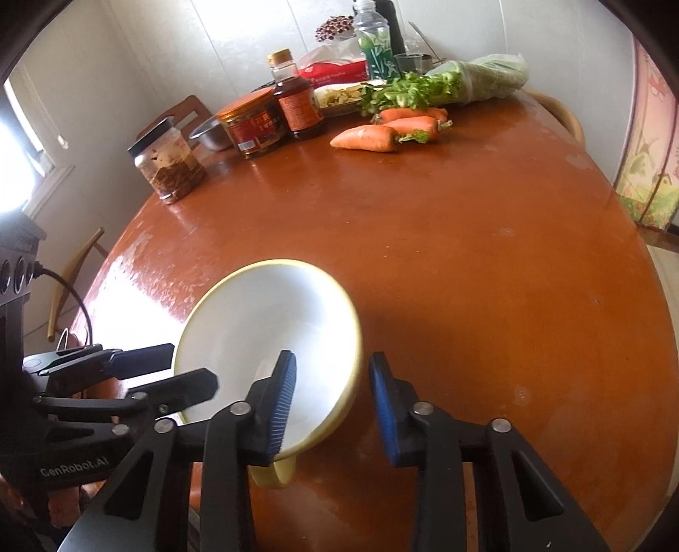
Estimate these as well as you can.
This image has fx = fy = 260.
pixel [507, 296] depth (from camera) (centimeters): 14.9
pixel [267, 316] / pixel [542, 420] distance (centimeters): 18.4
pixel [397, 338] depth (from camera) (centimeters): 15.7
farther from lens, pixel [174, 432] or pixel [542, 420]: pixel [542, 420]
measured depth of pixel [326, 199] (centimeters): 25.1
